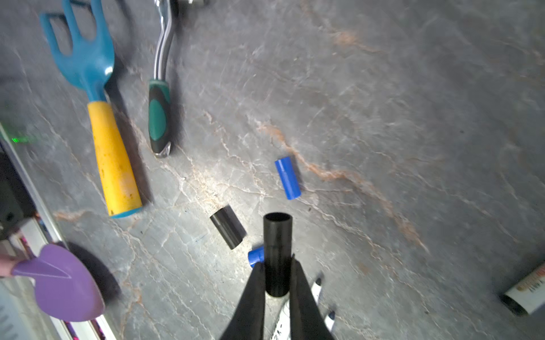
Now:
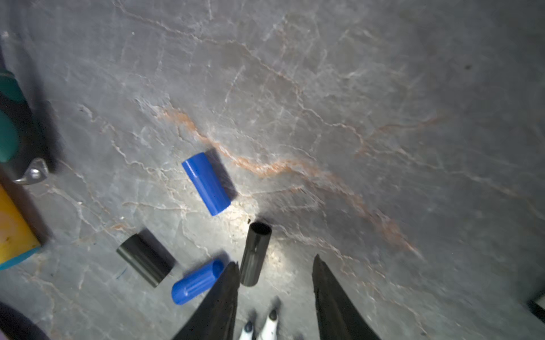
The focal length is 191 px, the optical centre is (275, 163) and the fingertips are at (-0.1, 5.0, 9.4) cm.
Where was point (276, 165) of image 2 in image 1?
[335, 172]
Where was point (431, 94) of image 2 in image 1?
[439, 143]
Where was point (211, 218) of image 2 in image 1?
[282, 203]
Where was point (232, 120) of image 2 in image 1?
[310, 139]
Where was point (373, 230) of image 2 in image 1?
[396, 227]
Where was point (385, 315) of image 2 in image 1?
[400, 294]
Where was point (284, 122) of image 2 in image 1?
[344, 146]
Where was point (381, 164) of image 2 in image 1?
[405, 182]
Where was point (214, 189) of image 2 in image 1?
[292, 183]
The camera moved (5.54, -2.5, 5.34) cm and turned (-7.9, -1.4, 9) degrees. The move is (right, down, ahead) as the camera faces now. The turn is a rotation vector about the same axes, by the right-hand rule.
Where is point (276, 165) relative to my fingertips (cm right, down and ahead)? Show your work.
Same point in image 1: (335, 172)
Lens distortion: small
Without the rotation = (335, 172) rotated by (7.9, 1.4, -9) degrees = (339, 136)
Parallax in x = 339 − 276 = 63 px
Pixels from centre = 339 − 275 = 64 px
Depth = (focal length × move right − pixels from centre × move ahead) ÷ parallax = (191 × 5.54 − 64 × 5.34) ÷ 63 = (1058.14 − 341.76) ÷ 63 = 716.38 ÷ 63 = 11.4 cm
Right of the camera = (x − centre x) × depth ÷ focal length = (276 − 275) × 11.4 ÷ 191 = 0.1 cm
Down from the camera = (y − centre y) × depth ÷ focal length = (165 − 163) × 11.4 ÷ 191 = 0.1 cm
Offset = (right, down, depth) − fingertips = (0.1, 0.1, 11.4) − (-0.1, 5.0, 9.4) = (0.2, -4.9, 2.0) cm
Between the fingers? no
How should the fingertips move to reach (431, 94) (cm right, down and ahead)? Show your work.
Same point in image 1: (439, 143)
Lens distortion: small
Without the rotation = (439, 143) rotated by (7.9, 1.4, -9) degrees = (446, 88)
Parallax in x = 446 − 431 = 15 px
Pixels from centre = 446 − 275 = 171 px
Depth = (focal length × move right − pixels from centre × move ahead) ÷ parallax = (191 × 5.54 − 171 × 5.34) ÷ 15 = (1058.14 − 913.14) ÷ 15 = 145 ÷ 15 = 9.7 cm
Right of the camera ≈ 7.9 cm
Down from the camera ≈ -3.3 cm
Offset = (right, down, depth) − fingertips = (7.9, -3.3, 9.7) − (-0.1, 5.0, 9.4) = (8.0, -8.3, 0.3) cm
Between the fingers? no
